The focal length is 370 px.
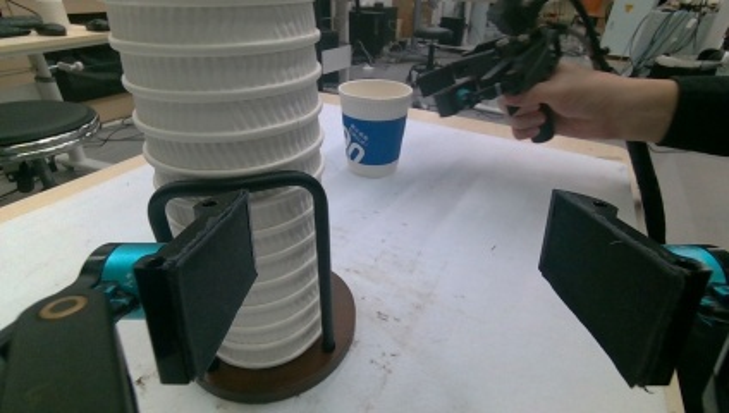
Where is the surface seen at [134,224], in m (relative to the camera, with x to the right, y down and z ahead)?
(-0.208, 0.016, 0.335)

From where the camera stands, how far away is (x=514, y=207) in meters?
0.374

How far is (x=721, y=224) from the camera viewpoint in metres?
1.490

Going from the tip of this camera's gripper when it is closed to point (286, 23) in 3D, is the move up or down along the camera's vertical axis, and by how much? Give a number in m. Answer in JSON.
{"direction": "up", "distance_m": 0.071}

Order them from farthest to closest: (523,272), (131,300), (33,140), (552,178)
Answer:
(33,140) → (552,178) → (523,272) → (131,300)

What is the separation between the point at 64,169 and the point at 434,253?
203.0 centimetres

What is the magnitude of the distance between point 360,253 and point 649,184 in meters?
0.296

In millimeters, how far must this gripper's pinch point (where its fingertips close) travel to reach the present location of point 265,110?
67

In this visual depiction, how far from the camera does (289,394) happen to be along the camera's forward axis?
0.199 m

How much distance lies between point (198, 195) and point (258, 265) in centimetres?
4.4

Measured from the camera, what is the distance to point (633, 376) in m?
0.069

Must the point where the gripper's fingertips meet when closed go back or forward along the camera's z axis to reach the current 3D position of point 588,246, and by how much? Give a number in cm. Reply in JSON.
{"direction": "back", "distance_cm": 3.2}

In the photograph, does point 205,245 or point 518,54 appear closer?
point 205,245

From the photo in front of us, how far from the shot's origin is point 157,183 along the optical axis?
157 millimetres

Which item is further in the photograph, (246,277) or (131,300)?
(246,277)

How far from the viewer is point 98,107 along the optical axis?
229.5cm

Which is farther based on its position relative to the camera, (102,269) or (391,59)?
(391,59)

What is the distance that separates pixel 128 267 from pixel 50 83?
6.329 ft

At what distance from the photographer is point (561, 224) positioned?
93mm

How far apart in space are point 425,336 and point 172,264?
0.658ft

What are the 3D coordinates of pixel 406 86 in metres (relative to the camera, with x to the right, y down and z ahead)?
(0.045, -0.129, 0.402)

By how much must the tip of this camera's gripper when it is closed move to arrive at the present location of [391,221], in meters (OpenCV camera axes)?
(0.015, 0.006, 0.234)

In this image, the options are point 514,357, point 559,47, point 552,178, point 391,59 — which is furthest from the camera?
point 391,59

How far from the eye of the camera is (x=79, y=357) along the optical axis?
52 millimetres

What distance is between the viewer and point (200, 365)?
0.072 m

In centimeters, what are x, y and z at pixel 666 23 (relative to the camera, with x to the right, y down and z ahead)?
(191.3, -116.2, 235.2)

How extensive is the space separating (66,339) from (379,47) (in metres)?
3.950
